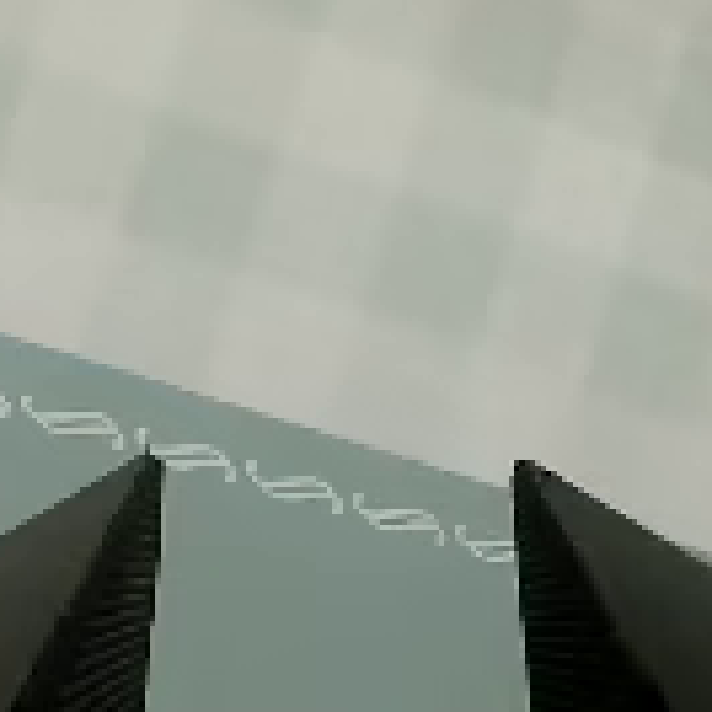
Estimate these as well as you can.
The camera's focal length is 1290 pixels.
Query: Work out how far the spot at pixel (216,232) is from the camera's viewpoint.
[a] 0.107 m
[b] 0.205 m
[c] 0.395 m
[d] 0.055 m
Result: c
Query: Tell me how far into the scene the spot at pixel (264,425) sits, measured from the camera.
[a] 0.090 m
[b] 0.189 m
[c] 0.043 m
[d] 0.397 m
Result: d
Query: Estimate the camera's range to the spot at pixel (538,211).
[a] 0.669 m
[b] 0.419 m
Result: b
Query: Tell me the distance from the viewpoint to the spot at pixel (254,393).
[a] 0.397 m
[b] 0.200 m
[c] 0.281 m
Result: a
